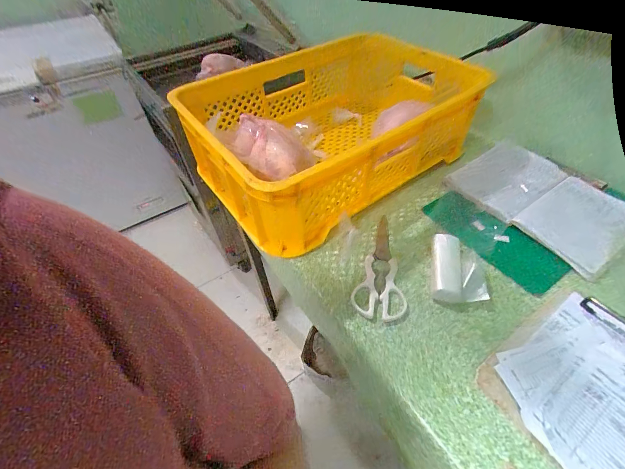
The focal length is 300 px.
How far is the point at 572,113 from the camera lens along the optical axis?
2.097ft

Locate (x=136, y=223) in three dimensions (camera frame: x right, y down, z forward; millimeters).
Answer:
(-779, -51, 1332)

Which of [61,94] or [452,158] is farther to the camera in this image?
[61,94]

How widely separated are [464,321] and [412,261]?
11.6 cm

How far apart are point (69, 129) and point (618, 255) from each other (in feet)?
5.162

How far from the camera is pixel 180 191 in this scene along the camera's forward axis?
48.97 inches

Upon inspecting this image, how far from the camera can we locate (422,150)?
1.761 feet

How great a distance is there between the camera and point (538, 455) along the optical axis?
1.050 feet

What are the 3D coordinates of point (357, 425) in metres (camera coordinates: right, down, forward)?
(0.155, 0.652, 1.025)

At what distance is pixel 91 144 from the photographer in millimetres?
1153

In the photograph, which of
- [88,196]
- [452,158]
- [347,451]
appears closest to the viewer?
[452,158]

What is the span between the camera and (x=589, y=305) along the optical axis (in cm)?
41.4

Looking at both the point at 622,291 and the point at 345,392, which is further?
the point at 345,392

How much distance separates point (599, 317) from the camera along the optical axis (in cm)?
40.2

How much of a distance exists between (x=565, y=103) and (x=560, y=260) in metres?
0.386

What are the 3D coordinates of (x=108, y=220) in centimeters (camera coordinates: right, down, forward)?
(-89.4, -6.1, 131.5)

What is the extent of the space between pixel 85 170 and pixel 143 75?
0.664 metres

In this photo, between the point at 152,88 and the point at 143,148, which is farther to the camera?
the point at 143,148

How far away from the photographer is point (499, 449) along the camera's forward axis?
0.325 metres

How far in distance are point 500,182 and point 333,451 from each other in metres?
0.980

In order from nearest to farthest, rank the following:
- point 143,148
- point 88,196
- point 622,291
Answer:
1. point 622,291
2. point 143,148
3. point 88,196

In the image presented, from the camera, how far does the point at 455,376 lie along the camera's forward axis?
37.3cm

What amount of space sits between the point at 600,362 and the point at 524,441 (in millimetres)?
140
